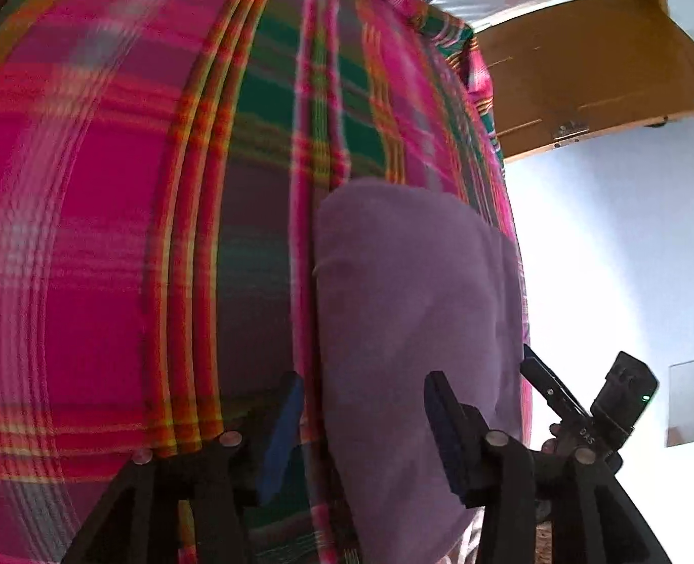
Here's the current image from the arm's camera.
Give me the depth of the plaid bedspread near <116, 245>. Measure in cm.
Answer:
About 9.1 cm
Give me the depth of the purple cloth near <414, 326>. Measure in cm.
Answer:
About 14.6 cm
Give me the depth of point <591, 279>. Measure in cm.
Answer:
About 107.3 cm
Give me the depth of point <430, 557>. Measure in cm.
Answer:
About 11.0 cm
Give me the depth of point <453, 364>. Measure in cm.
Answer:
About 15.3 cm
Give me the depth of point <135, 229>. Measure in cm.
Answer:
About 9.8 cm
